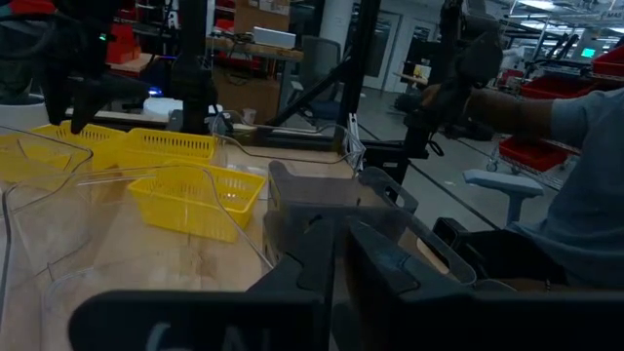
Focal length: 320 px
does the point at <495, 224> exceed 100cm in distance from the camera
Yep
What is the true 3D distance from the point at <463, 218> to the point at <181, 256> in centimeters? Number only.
240.3
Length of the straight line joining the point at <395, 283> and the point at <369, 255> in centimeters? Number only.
1.4
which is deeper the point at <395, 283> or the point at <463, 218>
point at <463, 218>
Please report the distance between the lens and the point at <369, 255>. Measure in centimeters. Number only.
7.6
